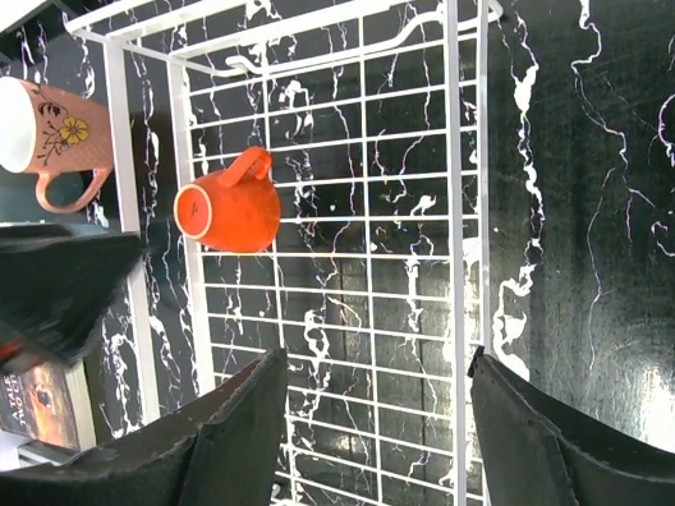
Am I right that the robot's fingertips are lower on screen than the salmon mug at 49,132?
yes
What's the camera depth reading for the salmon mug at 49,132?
0.432 m
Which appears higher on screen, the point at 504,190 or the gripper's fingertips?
the point at 504,190
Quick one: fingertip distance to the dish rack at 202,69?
0.391 m
